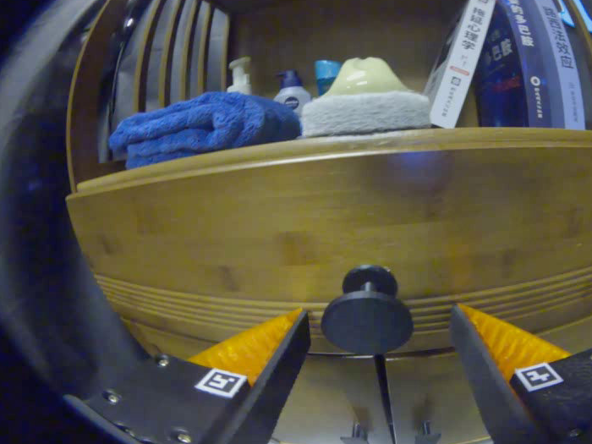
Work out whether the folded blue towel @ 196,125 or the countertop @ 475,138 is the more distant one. The folded blue towel
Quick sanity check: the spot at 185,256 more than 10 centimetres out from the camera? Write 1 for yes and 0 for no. 1
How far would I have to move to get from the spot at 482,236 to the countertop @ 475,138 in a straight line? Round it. Around 6 centimetres
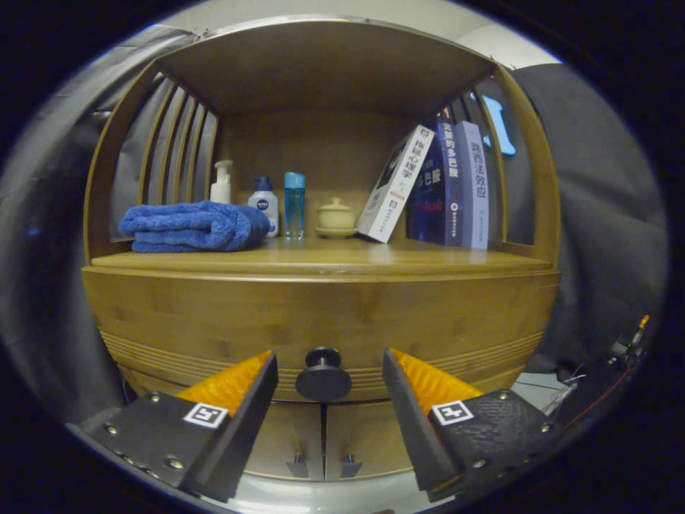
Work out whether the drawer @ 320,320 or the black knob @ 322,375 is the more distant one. The drawer
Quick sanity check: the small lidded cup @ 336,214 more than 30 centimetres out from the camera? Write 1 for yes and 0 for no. 1
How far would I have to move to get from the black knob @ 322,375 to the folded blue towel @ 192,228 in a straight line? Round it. Around 20 centimetres
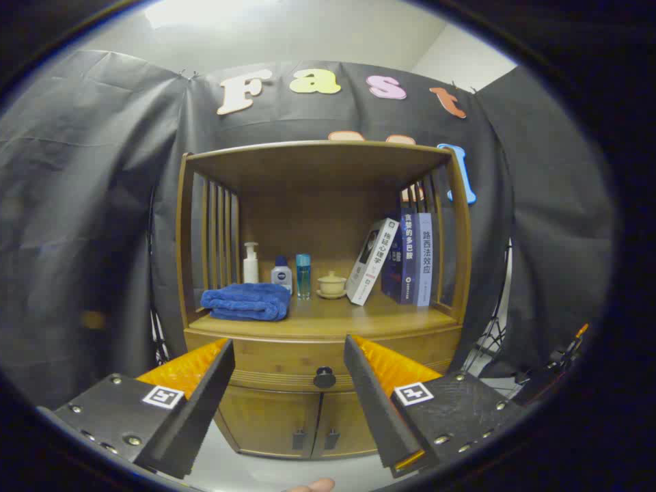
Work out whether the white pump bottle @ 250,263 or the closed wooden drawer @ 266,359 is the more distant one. The white pump bottle
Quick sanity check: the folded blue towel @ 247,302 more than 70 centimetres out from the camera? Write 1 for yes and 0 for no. 0
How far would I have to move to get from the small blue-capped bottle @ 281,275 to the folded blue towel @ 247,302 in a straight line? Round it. Around 23 centimetres
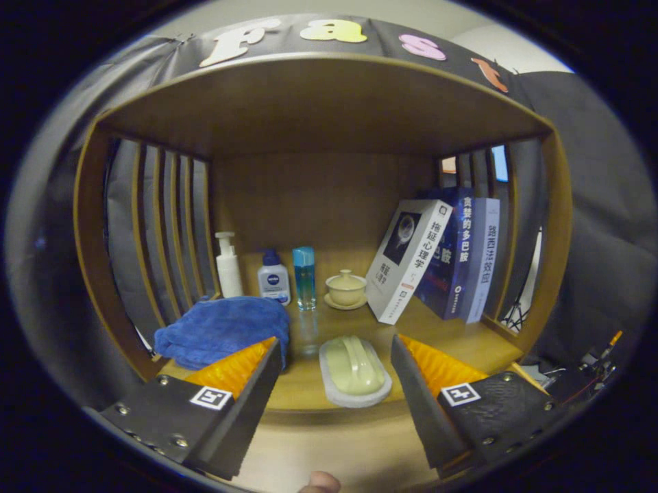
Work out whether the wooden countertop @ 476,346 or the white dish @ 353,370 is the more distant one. The wooden countertop
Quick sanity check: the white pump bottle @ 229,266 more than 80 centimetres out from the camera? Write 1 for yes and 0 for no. 0
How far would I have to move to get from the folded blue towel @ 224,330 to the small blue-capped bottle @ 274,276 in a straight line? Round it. Around 19 centimetres
